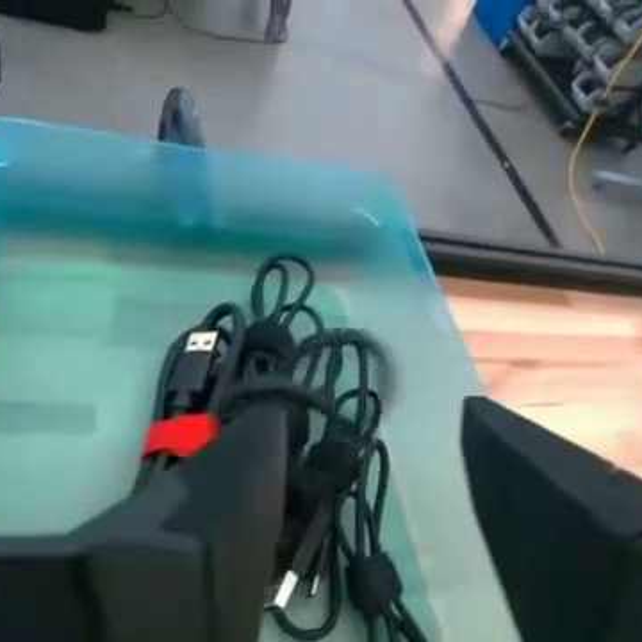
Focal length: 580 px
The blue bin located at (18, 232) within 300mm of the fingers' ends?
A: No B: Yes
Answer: B
